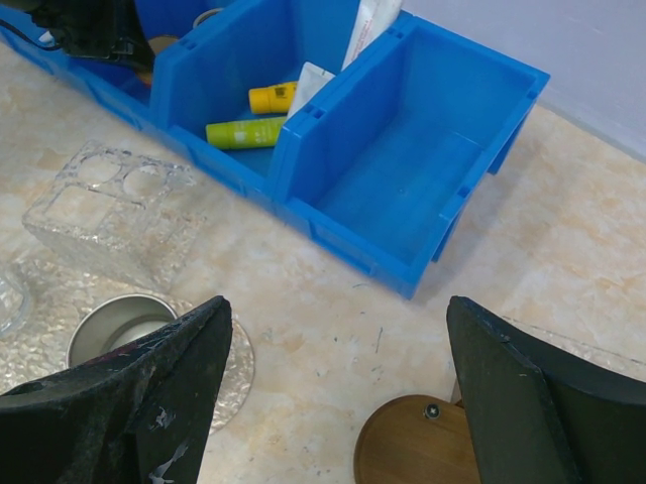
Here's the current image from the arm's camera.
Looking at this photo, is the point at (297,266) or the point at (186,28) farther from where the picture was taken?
point at (186,28)
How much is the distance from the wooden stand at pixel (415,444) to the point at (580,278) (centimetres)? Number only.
23.9
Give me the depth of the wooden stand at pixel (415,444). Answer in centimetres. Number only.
32.4
